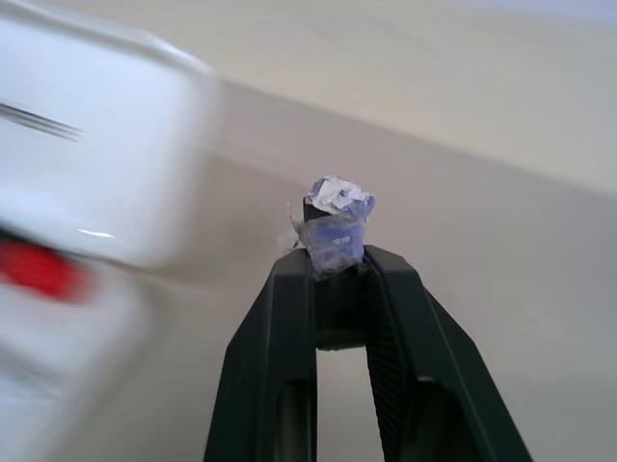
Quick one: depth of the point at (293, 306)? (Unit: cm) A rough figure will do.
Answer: 7 cm
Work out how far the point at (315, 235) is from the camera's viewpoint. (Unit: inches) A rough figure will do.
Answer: 3 in
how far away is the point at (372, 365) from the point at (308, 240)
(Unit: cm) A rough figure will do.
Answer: 3 cm
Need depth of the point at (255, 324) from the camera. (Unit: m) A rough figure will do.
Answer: 0.07 m
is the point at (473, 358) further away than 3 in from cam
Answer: No
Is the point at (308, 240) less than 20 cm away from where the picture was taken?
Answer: Yes
